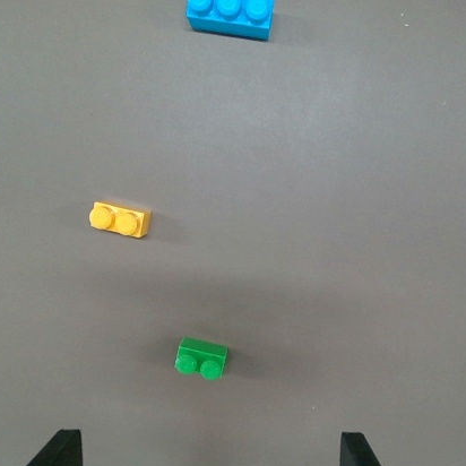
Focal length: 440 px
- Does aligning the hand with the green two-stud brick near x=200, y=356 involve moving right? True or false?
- False.
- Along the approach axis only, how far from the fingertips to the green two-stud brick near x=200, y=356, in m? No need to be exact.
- 0.40 meters.
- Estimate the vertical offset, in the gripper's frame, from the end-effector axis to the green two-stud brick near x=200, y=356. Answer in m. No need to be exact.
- 0.08 meters down.
